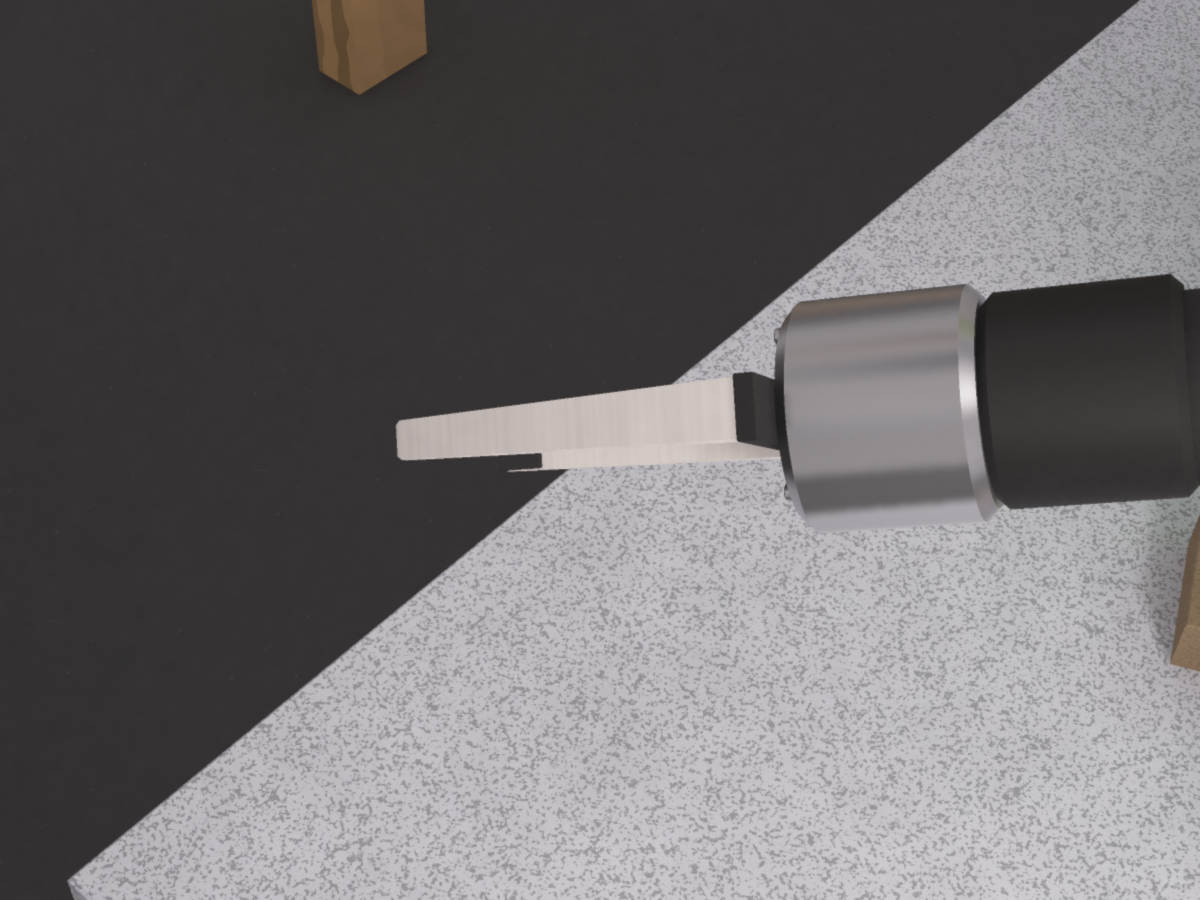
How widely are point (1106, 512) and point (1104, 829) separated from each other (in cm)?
19.3

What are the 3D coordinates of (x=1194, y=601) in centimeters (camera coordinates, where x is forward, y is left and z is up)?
(93.0, -28.6, -7.3)

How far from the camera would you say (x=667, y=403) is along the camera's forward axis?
0.514 meters

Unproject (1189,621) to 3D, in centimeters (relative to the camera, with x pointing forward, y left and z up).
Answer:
(92.2, -28.1, -8.2)

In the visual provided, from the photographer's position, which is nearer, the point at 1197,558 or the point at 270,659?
the point at 1197,558

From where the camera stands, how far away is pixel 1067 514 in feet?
3.307

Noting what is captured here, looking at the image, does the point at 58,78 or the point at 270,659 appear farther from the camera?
the point at 58,78

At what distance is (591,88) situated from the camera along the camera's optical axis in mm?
2404

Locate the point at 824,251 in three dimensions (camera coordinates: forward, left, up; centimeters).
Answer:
(221.0, -25.6, 22.7)

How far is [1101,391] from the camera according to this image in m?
0.494

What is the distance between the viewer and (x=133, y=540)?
1.904 meters

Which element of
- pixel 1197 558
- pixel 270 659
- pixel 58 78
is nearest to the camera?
pixel 1197 558

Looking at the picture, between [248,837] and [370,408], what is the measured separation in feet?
3.884

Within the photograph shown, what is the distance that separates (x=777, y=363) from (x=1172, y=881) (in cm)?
45.2

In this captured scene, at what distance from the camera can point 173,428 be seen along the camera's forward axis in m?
2.006

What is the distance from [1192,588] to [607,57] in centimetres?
163.7

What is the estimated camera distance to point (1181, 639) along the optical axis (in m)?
0.928

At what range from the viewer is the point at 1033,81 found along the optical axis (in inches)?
95.75

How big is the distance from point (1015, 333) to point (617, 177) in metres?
1.810

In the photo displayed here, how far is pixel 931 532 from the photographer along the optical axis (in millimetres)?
998

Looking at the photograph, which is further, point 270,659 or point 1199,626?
point 270,659

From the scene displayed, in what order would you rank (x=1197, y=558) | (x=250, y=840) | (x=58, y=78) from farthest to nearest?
1. (x=58, y=78)
2. (x=1197, y=558)
3. (x=250, y=840)

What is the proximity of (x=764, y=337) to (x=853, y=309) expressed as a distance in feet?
1.855
